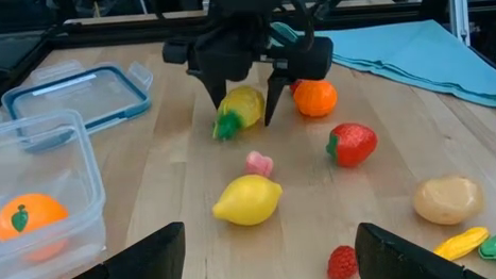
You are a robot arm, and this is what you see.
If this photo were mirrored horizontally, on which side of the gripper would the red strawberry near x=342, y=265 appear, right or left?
Left
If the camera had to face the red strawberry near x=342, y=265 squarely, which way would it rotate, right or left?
Right
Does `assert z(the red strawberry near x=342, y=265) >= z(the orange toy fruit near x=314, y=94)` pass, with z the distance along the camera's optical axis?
No
